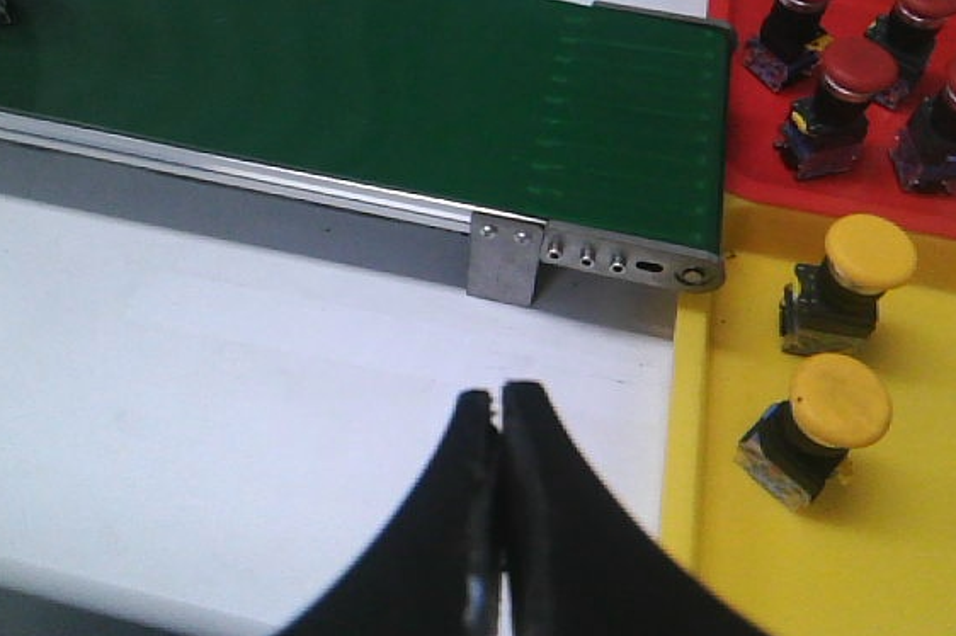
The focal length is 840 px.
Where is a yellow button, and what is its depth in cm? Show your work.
Position in the image: (841, 403)
Opposite edges: (790, 401), (890, 401)
Size in the image = 890 - 790 = 100 px
True size ≈ 3.8 cm
Depth = focal length · true size / size in the image = 840 · 3.8 / 100 = 31.9 cm
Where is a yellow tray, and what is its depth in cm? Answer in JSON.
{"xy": [919, 556], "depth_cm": 36.1}
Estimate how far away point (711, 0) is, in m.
0.526
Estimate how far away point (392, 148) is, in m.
0.388
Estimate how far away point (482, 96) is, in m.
0.411
